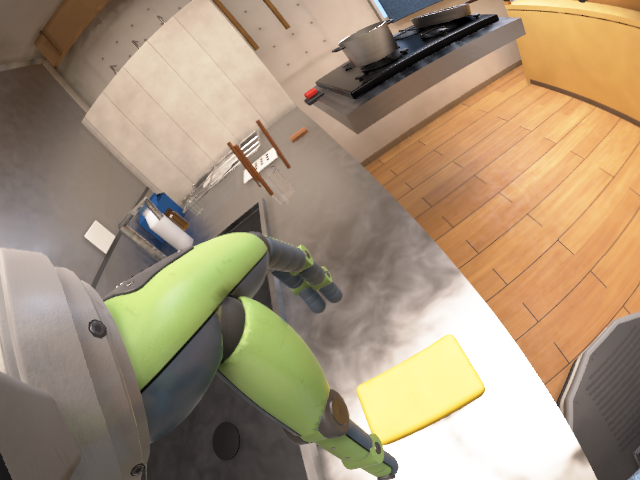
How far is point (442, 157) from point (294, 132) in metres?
1.28

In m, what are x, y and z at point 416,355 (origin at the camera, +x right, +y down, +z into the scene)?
(0.106, 0.127, 0.271)

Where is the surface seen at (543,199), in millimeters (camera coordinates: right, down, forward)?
(1234, -224, 1155)

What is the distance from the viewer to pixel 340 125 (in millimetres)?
2041

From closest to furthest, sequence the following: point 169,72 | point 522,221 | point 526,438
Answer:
1. point 526,438
2. point 169,72
3. point 522,221

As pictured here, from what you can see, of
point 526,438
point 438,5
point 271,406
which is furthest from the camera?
point 438,5

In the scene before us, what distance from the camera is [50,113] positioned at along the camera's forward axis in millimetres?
793

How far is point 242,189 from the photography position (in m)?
0.97

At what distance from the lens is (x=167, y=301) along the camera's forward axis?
0.196ft

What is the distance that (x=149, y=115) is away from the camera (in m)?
1.14

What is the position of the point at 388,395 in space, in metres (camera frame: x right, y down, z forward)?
(0.074, 0.168, 0.258)

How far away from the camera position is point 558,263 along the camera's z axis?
0.94 metres

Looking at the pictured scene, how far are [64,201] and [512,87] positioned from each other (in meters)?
3.24

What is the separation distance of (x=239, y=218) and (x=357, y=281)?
489mm

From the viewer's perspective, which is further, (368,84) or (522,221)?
(522,221)

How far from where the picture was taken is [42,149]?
705 millimetres

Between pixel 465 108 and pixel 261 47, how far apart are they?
1.77m

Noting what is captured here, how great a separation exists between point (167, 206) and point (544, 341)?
178.8 cm

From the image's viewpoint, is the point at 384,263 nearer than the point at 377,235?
Yes

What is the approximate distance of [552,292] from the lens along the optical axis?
0.90 meters

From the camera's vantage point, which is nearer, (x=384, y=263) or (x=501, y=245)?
(x=384, y=263)

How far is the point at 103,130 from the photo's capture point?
3.570ft

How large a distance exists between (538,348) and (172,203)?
5.873 feet
